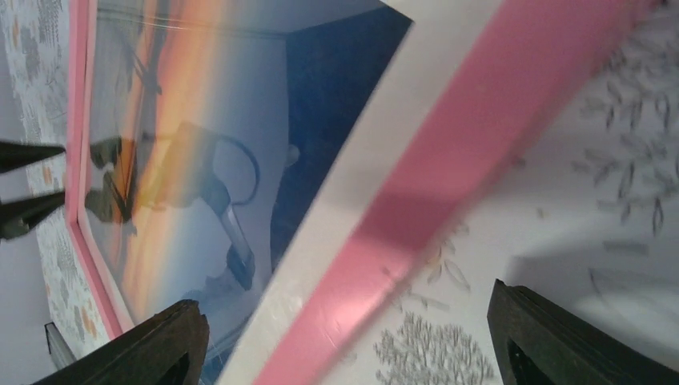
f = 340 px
### Range to pixel (285, 166)? Use centimeters. A rough figure will do. Don't use digits.
Fifteen centimetres.

### Range to the white mat at pixel (395, 109)? Use centimeters. A rough figure will do. Don't use digits.
Eleven centimetres.

### Range to pixel (184, 136)? Use centimeters. A rough figure will do. Don't use digits.
Twenty-two centimetres.

### Range to pixel (601, 42)? Use centimeters. A rough figure will do. Don't use digits.
Eight centimetres.

### Range to pixel (607, 38)? Use centimeters. A rough figure will do. Don't use digits.
Seven centimetres.

### Range to pixel (308, 99)? Use centimeters. A rough figure will do. Don't use digits.
Fourteen centimetres.

